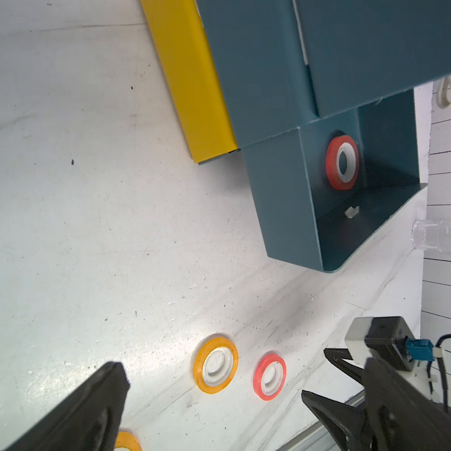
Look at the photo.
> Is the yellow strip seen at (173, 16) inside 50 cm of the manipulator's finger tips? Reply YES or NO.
YES
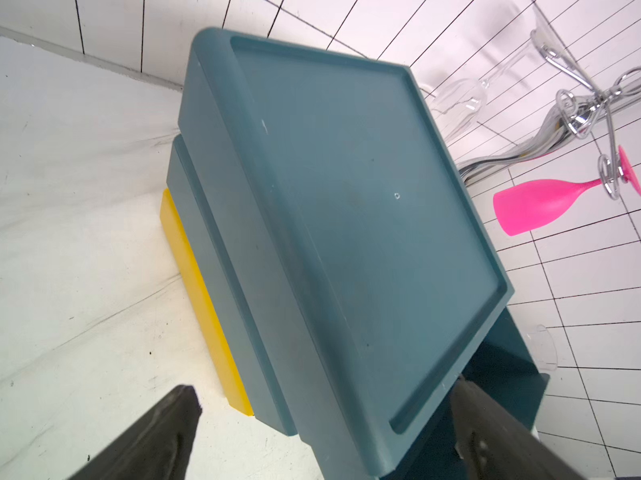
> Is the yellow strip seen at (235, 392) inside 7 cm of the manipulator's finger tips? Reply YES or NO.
NO
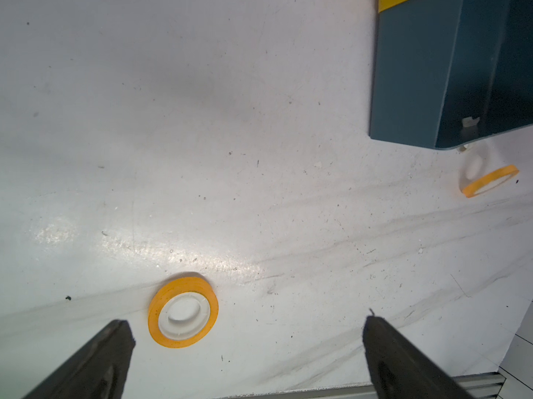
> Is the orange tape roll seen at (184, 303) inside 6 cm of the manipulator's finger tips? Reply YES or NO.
NO
